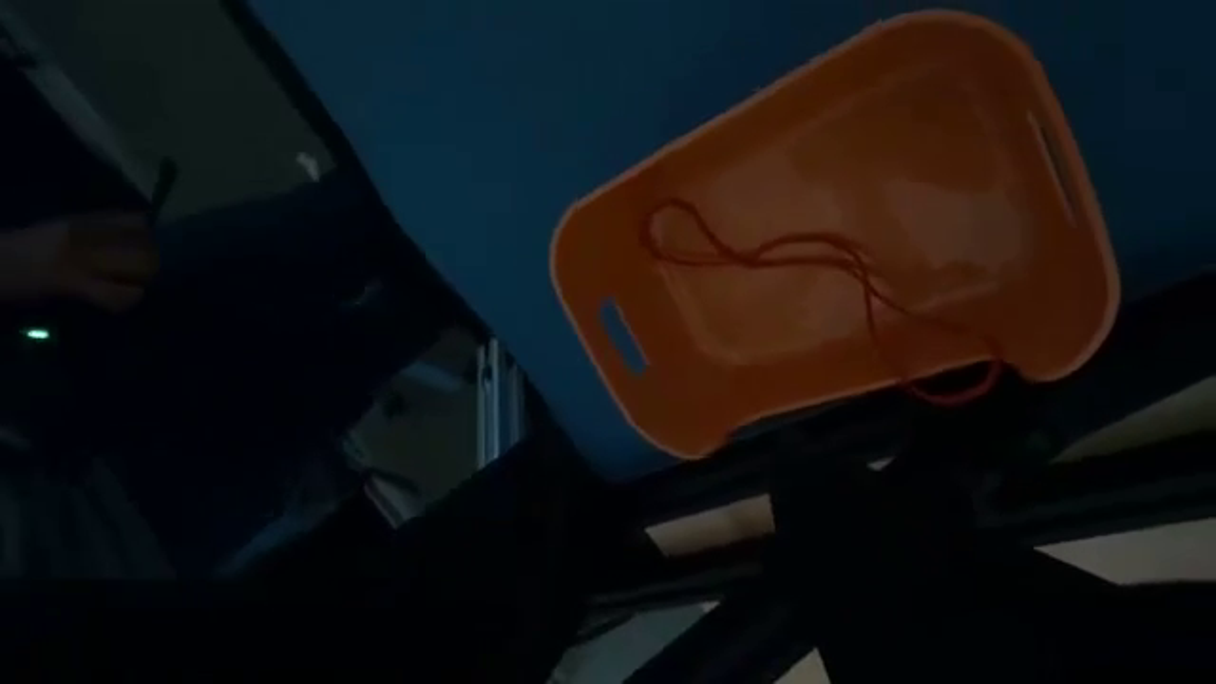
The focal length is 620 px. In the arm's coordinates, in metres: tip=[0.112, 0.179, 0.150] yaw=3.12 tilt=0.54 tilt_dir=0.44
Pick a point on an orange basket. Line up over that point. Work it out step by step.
Orange basket: pixel (901, 151)
Going straight down, the gripper lands at: (839, 196)
Offset right in the image ≈ 0.016 m
Offset up in the image ≈ 0.017 m
Image right, in the arm's axes = (cos(yaw), sin(yaw)) = (cos(3.12), sin(3.12)) = (-1.000, 0.022)
Image up, in the arm's axes = (-sin(yaw), cos(yaw)) = (-0.022, -1.000)
Move = offset right × image right + offset up × image up = 0.016 × (-1.000, 0.022) + 0.017 × (-0.022, -1.000) = (-0.016, -0.017) m
Goal = tip + move = (0.112, 0.179) + (-0.016, -0.017) = (0.096, 0.162) m
Length of the move = √((-0.016)² + (-0.017)²) = 0.023 m
Lined up before moving (within 0.02 m)? 0.023 ≥ 0.02, so no
